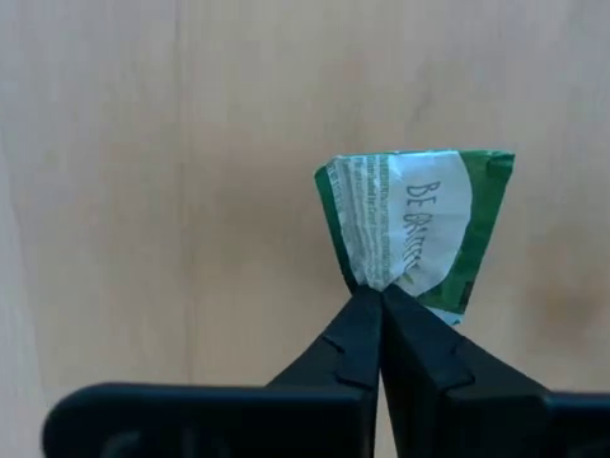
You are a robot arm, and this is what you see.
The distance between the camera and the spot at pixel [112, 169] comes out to 12.3 cm.
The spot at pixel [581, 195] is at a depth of 11.9 cm.
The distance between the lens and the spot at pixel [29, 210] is 12.7 cm.
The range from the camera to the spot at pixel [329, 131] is 11.9 cm.
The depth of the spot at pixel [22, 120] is 12.2 cm.
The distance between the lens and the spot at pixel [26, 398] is 13.8 cm.
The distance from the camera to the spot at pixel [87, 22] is 11.7 cm.
